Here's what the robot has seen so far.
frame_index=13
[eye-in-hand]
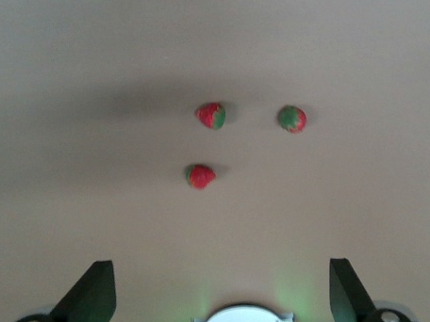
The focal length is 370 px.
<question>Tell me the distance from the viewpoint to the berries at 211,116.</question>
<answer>The berries at 211,116 sits about 43.5cm away.</answer>
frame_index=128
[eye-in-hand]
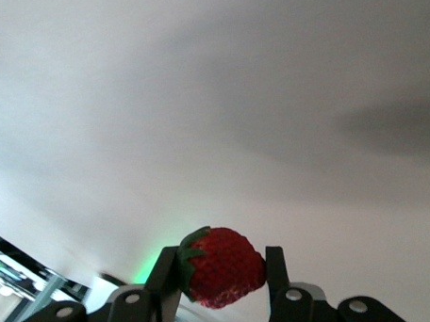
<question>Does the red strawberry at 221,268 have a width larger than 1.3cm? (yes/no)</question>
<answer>Yes.</answer>
